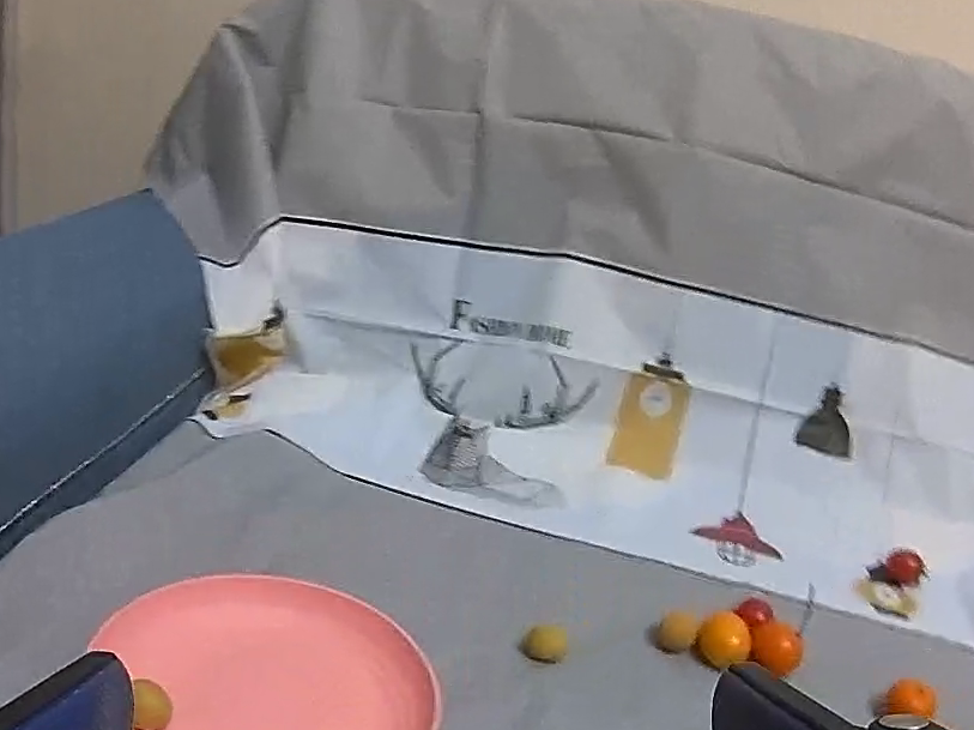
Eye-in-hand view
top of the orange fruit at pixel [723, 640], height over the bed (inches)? Its top is 0.9 inches up.
